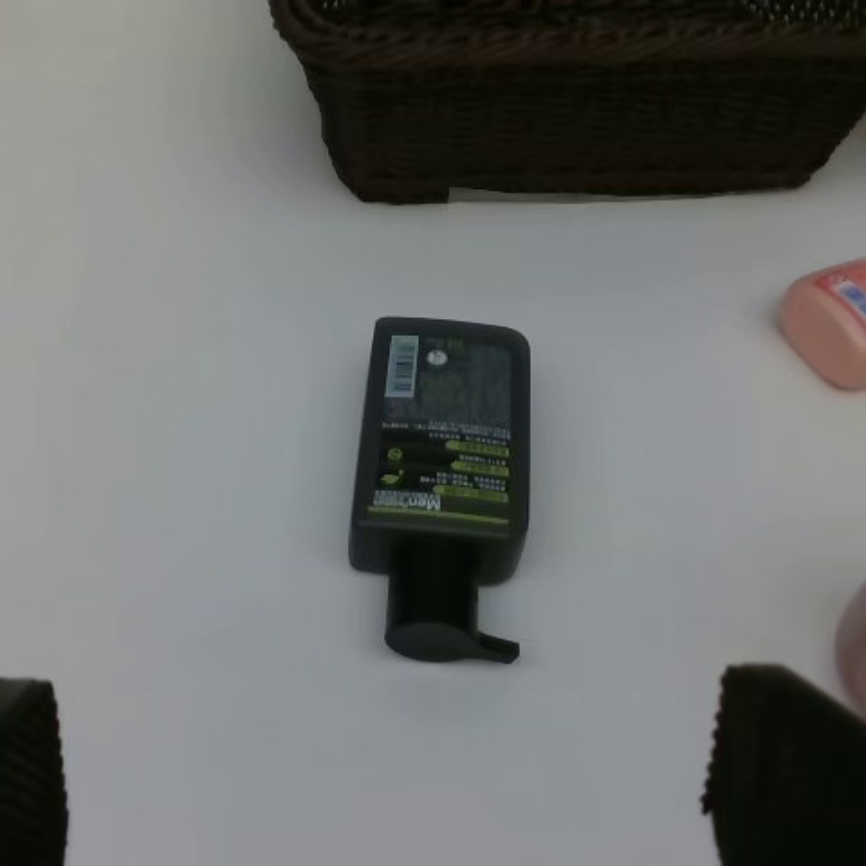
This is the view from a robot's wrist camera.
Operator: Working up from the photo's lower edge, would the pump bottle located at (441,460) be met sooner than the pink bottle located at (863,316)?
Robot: Yes.
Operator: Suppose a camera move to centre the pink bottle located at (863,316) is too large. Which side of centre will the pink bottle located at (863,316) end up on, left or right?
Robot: Left.
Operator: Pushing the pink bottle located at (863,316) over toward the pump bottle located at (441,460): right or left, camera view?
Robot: Left.
